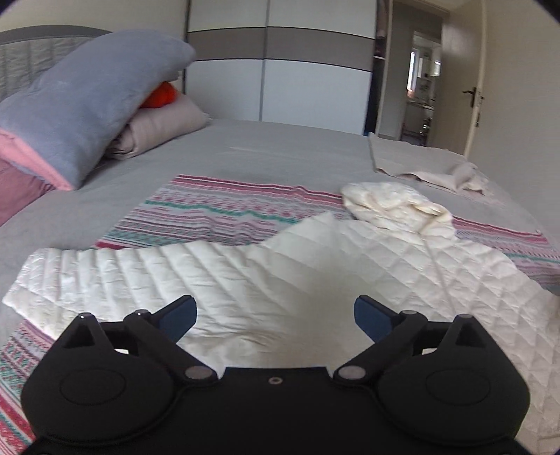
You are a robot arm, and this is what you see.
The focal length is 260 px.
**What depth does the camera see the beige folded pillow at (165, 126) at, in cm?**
Roughly 86.3 cm.

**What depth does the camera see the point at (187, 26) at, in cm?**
Roughly 165.5 cm.

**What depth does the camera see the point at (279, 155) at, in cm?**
Roughly 84.5 cm.

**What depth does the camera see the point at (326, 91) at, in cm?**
Roughly 182.4 cm.

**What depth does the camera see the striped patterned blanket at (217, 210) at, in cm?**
Roughly 49.7 cm.

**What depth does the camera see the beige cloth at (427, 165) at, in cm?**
Roughly 90.4 cm.

